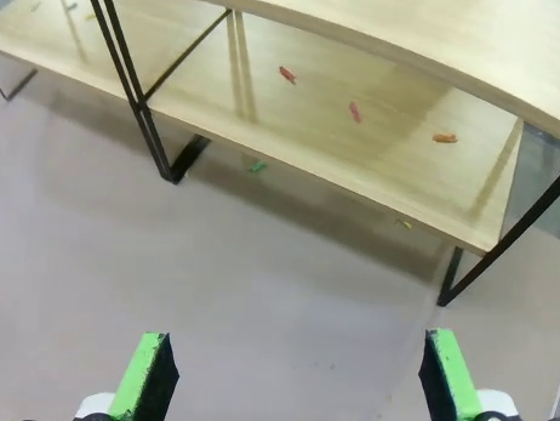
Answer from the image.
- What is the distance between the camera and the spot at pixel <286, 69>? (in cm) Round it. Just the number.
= 49
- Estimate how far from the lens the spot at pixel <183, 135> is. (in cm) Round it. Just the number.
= 64
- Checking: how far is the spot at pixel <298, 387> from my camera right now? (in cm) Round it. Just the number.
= 48
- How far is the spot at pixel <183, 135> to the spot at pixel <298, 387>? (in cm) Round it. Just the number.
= 39
